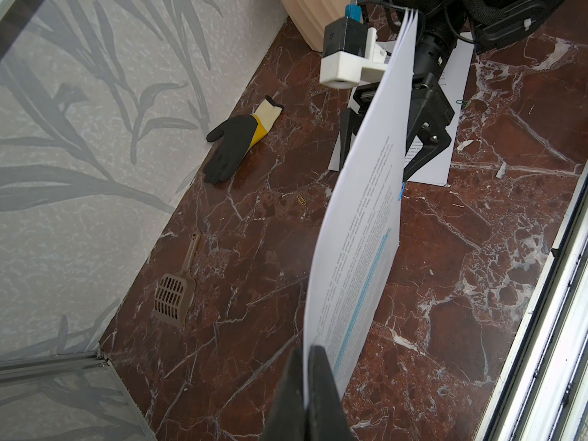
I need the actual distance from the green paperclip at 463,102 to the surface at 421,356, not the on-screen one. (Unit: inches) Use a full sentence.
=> From the green paperclip at 463,102 to the surface at 421,356 it is 15.8 in.
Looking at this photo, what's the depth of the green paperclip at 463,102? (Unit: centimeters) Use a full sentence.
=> The range from the camera to the green paperclip at 463,102 is 41.9 cm.
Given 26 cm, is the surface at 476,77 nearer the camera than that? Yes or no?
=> no
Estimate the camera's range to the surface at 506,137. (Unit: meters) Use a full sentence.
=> The z-distance from the camera to the surface at 506,137 is 0.373 m.
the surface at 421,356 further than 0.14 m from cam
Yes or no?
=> yes
